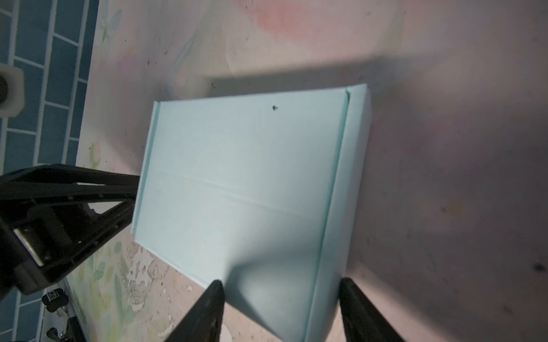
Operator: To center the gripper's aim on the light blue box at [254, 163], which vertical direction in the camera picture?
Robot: Up
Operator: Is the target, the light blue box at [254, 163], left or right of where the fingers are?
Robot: Left
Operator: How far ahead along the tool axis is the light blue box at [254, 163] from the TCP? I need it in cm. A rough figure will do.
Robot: Roughly 3 cm
